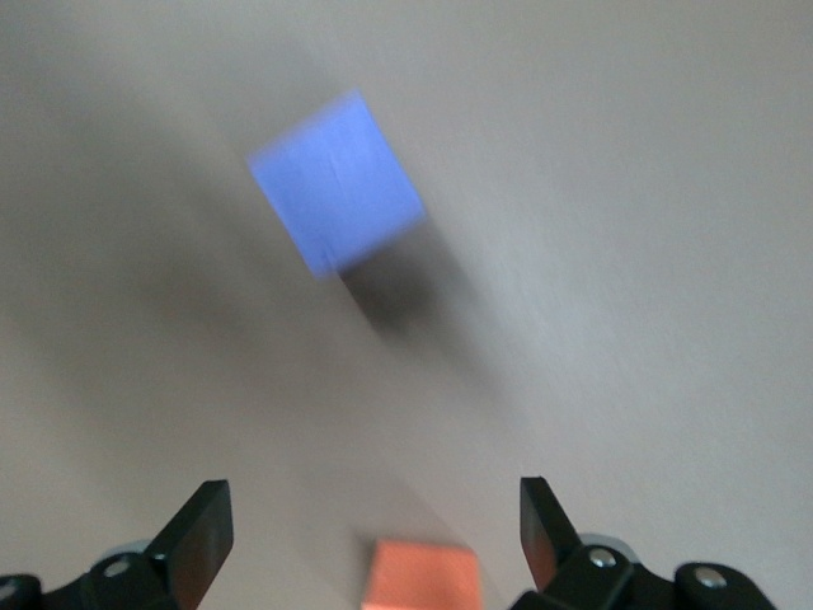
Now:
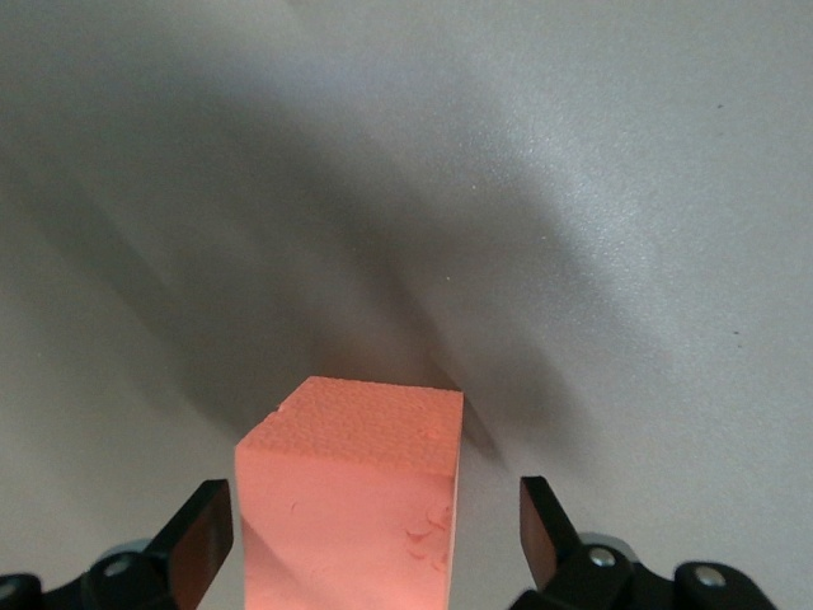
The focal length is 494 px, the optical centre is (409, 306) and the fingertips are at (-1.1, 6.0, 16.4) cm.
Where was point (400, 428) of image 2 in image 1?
[444, 583]
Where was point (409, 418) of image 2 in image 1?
[447, 575]
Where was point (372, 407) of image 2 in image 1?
[425, 569]
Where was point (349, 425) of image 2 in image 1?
[418, 584]
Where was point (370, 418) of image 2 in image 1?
[426, 578]
